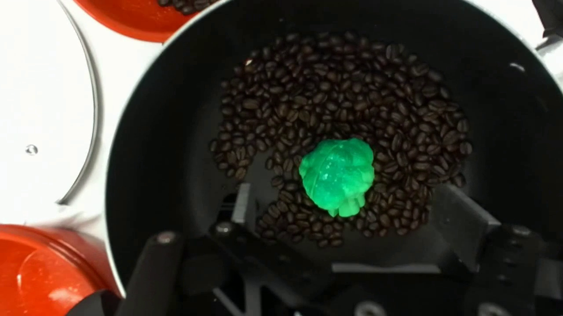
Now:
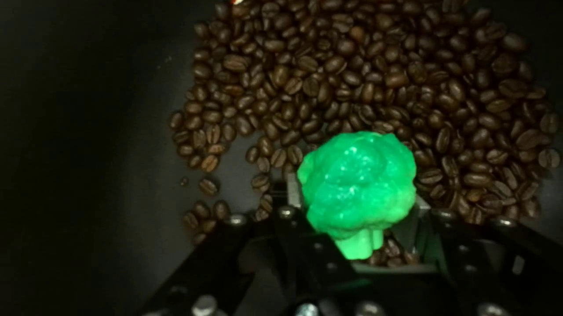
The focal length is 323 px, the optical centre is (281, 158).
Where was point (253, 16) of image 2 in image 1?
[259, 70]
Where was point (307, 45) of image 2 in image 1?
[299, 87]
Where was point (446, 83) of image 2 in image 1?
[396, 103]
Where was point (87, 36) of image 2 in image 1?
[164, 111]
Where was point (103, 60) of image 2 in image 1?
[170, 121]
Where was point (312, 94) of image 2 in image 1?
[306, 120]
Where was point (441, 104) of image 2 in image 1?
[393, 118]
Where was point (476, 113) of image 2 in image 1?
[417, 122]
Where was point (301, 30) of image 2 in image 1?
[294, 75]
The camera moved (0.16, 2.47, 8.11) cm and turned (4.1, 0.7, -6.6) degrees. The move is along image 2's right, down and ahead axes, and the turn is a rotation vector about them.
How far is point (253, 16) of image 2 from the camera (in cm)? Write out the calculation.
In image 1: (259, 70)
Lens distortion: small
With the camera's turn undone = (259, 70) rotated by (-4.1, -0.7, 6.6) degrees = (264, 92)
Shift in y = 92 - 16 = 76 px
Pixels from centre = 92 - 158 = -66 px
Depth = (focal length * move down - pixels from centre * move ahead) / shift = (323 * 2.47 - (-66) * 8.11) / 76 = (797.81 - (-535.26)) / 76 = 1333.07 / 76 = 17.5 cm
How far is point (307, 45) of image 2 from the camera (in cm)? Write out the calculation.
In image 1: (299, 87)
Lens distortion: small
With the camera's turn undone = (299, 87) rotated by (-4.1, -0.7, 6.6) degrees = (301, 113)
Shift in y = 113 - 45 = 68 px
Pixels from centre = 113 - 158 = -45 px
Depth = (focal length * move down - pixels from centre * move ahead) / shift = (323 * 2.47 - (-45) * 8.11) / 68 = (797.81 - (-364.95)) / 68 = 1162.76 / 68 = 17.1 cm
